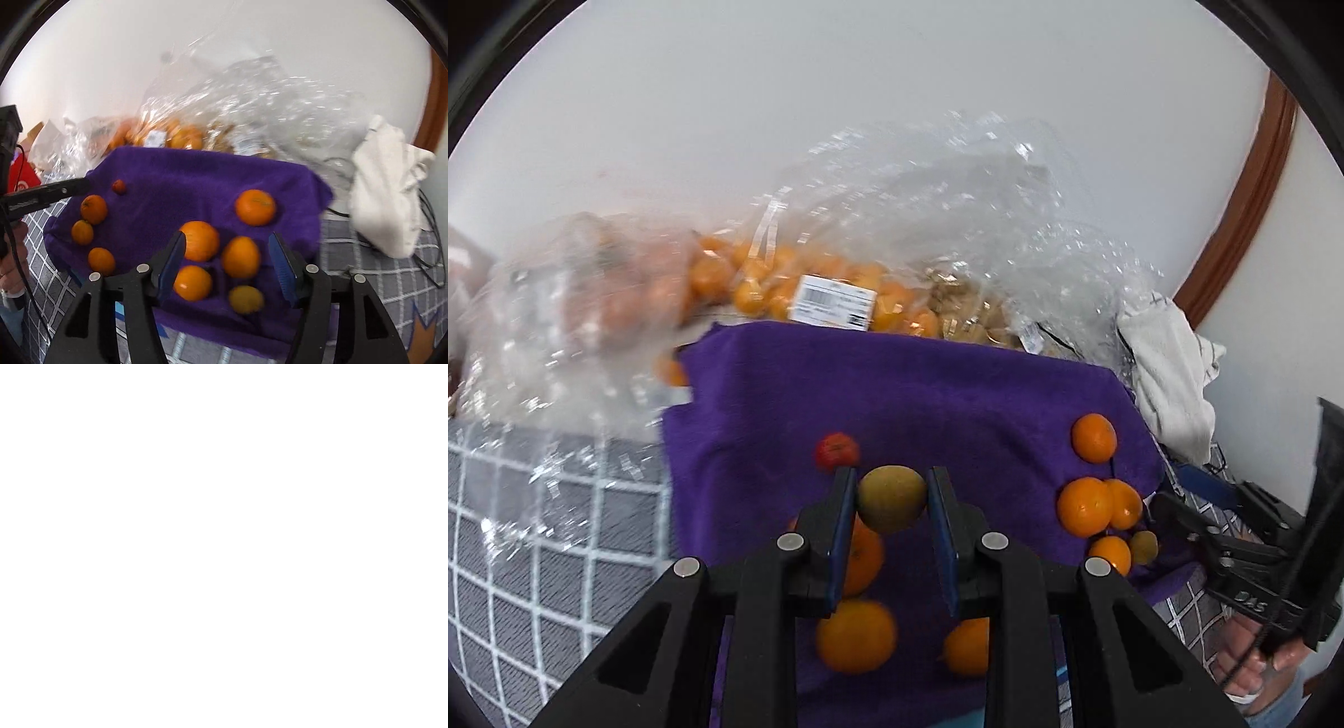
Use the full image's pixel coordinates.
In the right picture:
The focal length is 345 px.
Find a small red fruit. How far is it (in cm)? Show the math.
Position in the image: (836, 449)
Edges: (814, 456), (859, 446)
Size in the image = √((859 - 814)² + (456 - 446)²) = 46 px
Actual size ≈ 2.4 cm
Distance from the camera = focal length · actual size / size in the image = 345 · 2.4 / 46 = 18.0 cm
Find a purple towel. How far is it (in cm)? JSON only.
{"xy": [925, 391], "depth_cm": 23.4}
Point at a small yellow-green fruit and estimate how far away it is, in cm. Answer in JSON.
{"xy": [891, 499], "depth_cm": 10.7}
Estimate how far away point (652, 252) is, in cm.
19.0
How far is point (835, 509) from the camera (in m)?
0.091
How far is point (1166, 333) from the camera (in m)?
0.307
